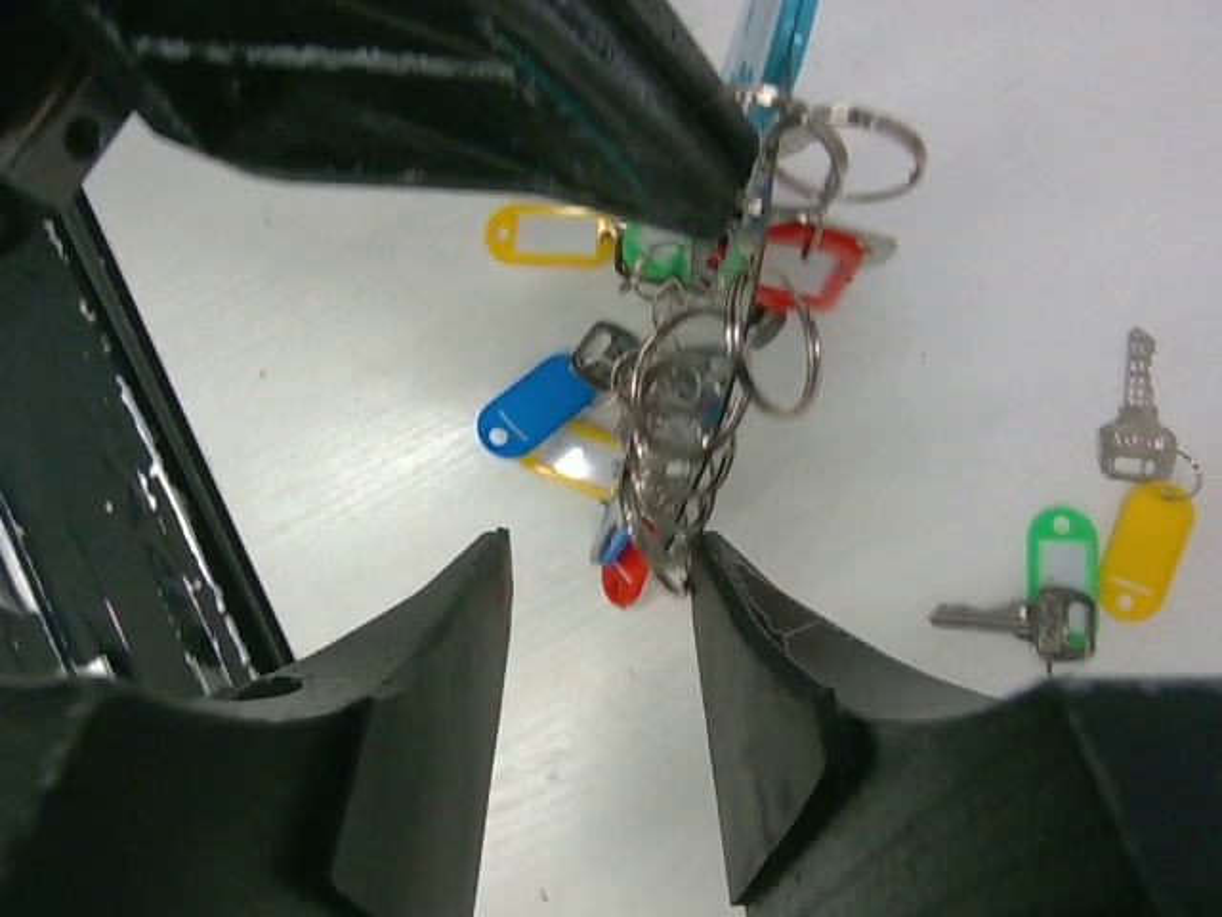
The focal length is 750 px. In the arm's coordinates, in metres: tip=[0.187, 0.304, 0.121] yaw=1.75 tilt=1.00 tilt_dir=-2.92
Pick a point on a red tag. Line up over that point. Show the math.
Red tag: at (625, 577)
Spot straight below the gripper: (621, 545)
Offset right in the picture ≈ 0.002 m
Offset up in the picture ≈ -0.011 m
Picture right, in the arm's axes = (cos(yaw), sin(yaw)) = (cos(1.75), sin(1.75)) = (-0.178, 0.984)
Picture up, in the arm's axes = (-sin(yaw), cos(yaw)) = (-0.984, -0.178)
Move = offset right * picture right + offset up * picture up = 0.002 * (-0.178, 0.984) + (-0.011) * (-0.984, -0.178) = (0.010, 0.004) m
Goal = tip + move = (0.187, 0.304) + (0.010, 0.004) = (0.197, 0.308) m
Length of the move = sqrt(0.010^2 + 0.004^2) = 0.011 m
Already lined up (within 0.02 m)? 0.011 < 0.02, so yes
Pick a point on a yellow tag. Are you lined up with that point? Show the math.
Yellow tag: at (1156, 520)
Spot straight below the gripper: (621, 545)
Offset right in the picture ≈ 0.179 m
Offset up in the picture ≈ 0.008 m
Picture right, in the arm's axes = (cos(yaw), sin(yaw)) = (cos(1.75), sin(1.75)) = (-0.178, 0.984)
Picture up, in the arm's axes = (-sin(yaw), cos(yaw)) = (-0.984, -0.178)
Move = offset right * picture right + offset up * picture up = 0.179 * (-0.178, 0.984) + 0.008 * (-0.984, -0.178) = (-0.040, 0.175) m
Goal = tip + move = (0.187, 0.304) + (-0.040, 0.175) = (0.147, 0.479) m
Length of the move = sqrt((-0.040)^2 + 0.175^2) = 0.180 m
Lined up (within 0.02 m)? 0.180 >= 0.02, so no
